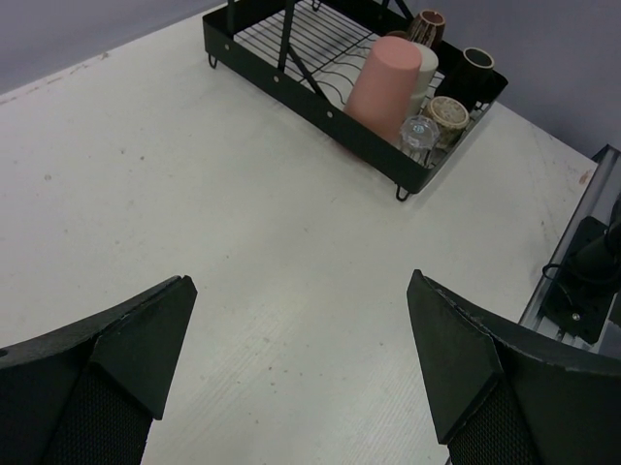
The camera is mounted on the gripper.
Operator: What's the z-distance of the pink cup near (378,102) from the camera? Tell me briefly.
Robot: In camera coordinates, the pink cup near (378,102) has a depth of 45.9 cm.
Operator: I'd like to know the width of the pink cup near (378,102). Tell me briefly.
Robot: In reality, the pink cup near (378,102) is 6.6 cm wide.
